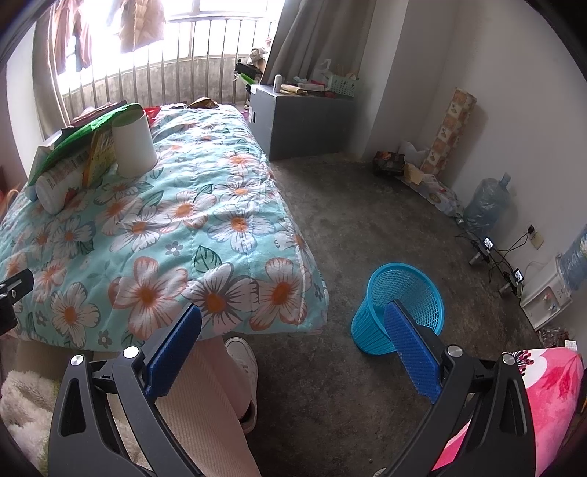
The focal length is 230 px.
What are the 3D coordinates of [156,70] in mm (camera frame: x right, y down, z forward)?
(-1306, -1660, 1398)

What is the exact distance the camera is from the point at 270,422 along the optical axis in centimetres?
46.9

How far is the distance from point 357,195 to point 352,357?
0.858m

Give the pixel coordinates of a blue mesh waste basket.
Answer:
(418, 296)

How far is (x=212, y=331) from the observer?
174 mm

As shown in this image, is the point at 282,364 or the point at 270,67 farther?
the point at 270,67

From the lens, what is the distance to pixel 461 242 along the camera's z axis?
108.3 centimetres

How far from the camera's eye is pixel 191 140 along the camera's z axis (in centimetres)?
34.4

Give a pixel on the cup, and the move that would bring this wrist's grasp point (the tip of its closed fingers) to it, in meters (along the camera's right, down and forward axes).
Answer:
(134, 145), offset (-0.219, -0.171, 0.107)

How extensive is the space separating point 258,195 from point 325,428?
62.6 cm

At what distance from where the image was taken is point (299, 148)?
1328 millimetres

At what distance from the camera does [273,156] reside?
128.7cm

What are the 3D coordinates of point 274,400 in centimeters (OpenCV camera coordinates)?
(-4.8, 43.6, 51.4)

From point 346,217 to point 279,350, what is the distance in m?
0.691

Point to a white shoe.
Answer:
(240, 361)

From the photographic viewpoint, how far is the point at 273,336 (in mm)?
643

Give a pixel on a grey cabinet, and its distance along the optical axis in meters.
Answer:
(301, 117), 1.161 meters

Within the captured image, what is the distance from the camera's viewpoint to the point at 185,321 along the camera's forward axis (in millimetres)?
90

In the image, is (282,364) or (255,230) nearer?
(255,230)

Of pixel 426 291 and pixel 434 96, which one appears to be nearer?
pixel 426 291

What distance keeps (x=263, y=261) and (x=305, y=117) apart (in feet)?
4.009
